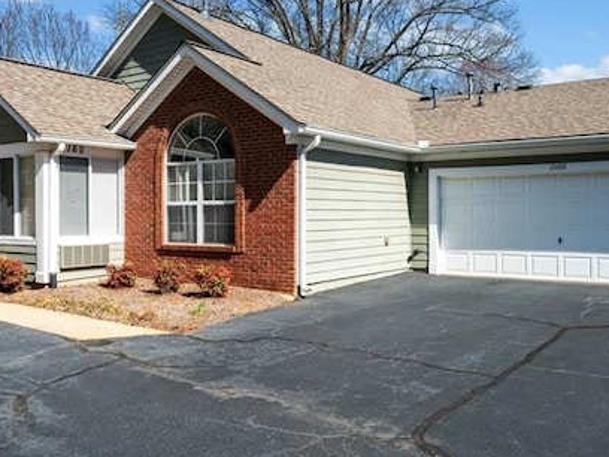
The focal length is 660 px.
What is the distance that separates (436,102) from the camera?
1851 cm

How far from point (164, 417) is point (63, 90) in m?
11.2

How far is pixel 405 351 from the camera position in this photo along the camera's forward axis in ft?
26.2

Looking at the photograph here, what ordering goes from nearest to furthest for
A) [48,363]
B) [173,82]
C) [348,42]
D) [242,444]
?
[242,444], [48,363], [173,82], [348,42]

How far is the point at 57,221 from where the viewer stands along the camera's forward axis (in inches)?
512

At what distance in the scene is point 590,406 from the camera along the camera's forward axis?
587cm

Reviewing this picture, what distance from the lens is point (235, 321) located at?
388 inches

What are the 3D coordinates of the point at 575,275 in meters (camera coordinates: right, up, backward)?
(5.69, -0.99, -14.02)

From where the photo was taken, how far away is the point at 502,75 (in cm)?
3140

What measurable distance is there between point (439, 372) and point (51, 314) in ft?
21.5

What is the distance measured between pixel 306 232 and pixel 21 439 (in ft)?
24.1

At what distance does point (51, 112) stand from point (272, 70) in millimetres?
4652

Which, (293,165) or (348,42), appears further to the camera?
(348,42)

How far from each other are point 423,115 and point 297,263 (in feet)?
25.3

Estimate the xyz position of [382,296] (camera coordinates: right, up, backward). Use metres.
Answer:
(1.43, -1.24, -12.17)

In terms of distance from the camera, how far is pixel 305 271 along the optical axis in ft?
39.2

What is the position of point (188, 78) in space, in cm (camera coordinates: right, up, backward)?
(-231, 299, -1312)

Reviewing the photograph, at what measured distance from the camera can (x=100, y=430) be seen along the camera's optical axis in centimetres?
532

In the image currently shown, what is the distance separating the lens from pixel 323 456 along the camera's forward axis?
4.79 meters

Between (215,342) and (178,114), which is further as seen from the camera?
(178,114)

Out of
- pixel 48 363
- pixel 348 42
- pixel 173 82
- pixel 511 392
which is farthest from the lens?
pixel 348 42

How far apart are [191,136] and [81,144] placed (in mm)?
2165

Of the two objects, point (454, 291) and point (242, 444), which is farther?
point (454, 291)
